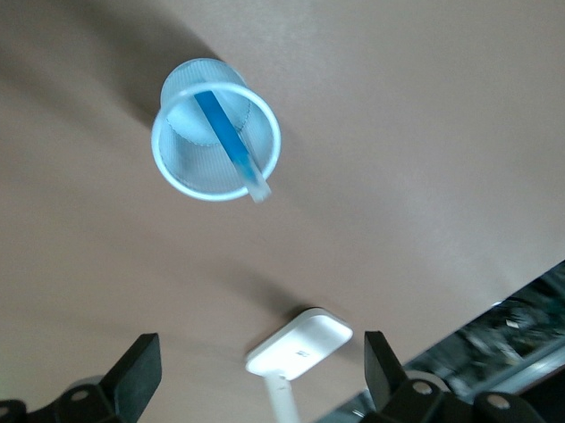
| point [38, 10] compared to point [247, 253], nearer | Point [38, 10] |
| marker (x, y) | [226, 129] |
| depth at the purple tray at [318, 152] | Purple tray not visible |
